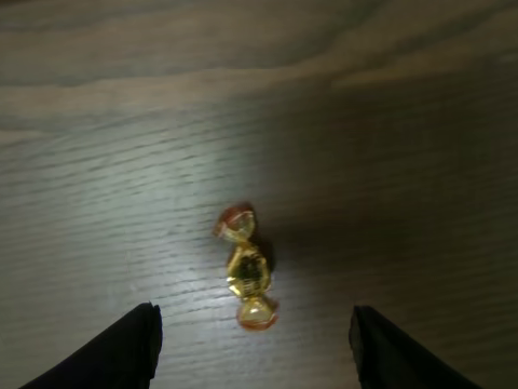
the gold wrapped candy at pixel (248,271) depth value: 16 centimeters
